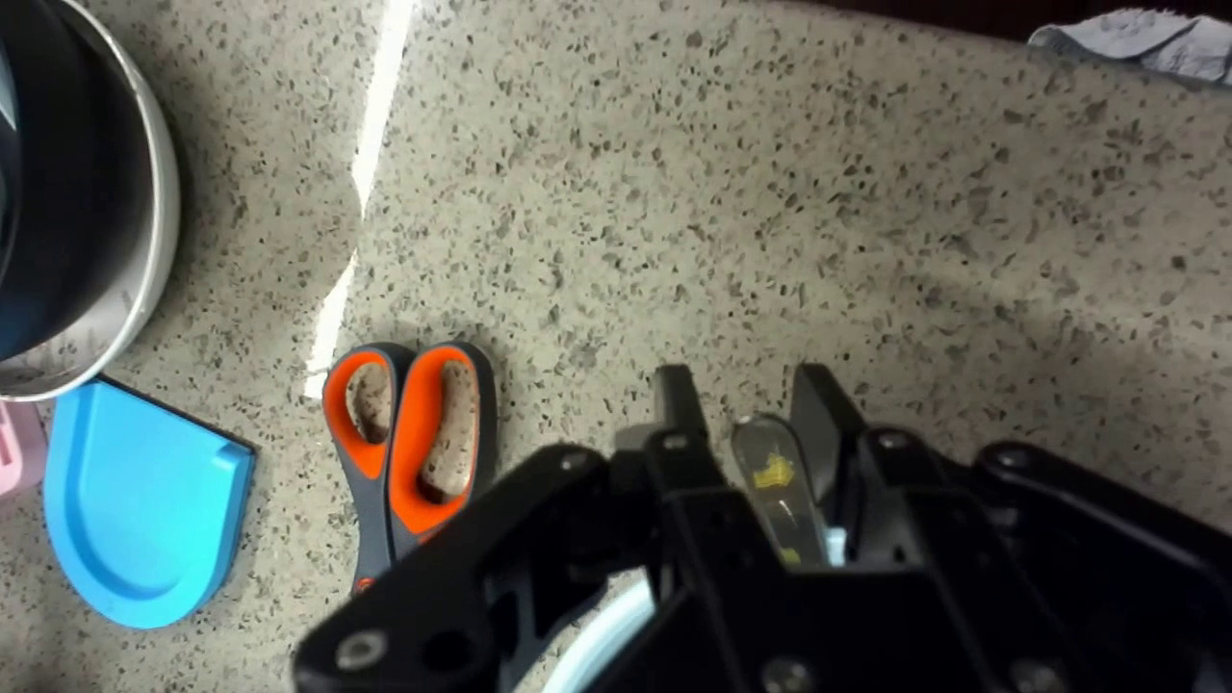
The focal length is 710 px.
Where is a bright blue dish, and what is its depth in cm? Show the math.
Position in the image: (145, 511)
Edges: (115, 623), (160, 403)
Span in pixels = √((160 - 115)² + (623 - 403)²) = 225 px
Real span ≈ 10.4 cm
Distance = focal length × real span / span in pixels = 710 × 10.4 / 225 = 32.8 cm
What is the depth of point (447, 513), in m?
0.27
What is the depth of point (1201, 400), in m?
0.20
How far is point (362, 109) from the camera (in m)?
0.28
